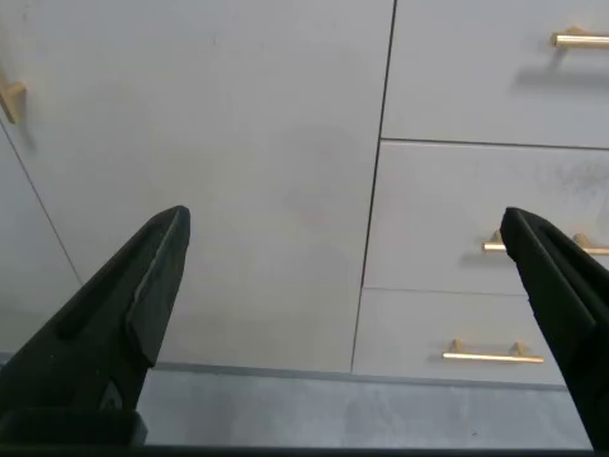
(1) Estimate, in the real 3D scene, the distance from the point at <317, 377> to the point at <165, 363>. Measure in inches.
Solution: About 11.4 inches.
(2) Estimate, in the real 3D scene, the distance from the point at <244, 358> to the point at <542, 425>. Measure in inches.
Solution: About 20.5 inches.
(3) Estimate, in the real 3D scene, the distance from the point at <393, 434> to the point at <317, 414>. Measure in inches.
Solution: About 4.9 inches.
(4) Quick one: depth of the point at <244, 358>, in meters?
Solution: About 0.797 meters.
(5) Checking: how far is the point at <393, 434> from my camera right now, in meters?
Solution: About 0.654 meters.
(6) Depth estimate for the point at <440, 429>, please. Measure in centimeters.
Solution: About 65.6 centimeters.
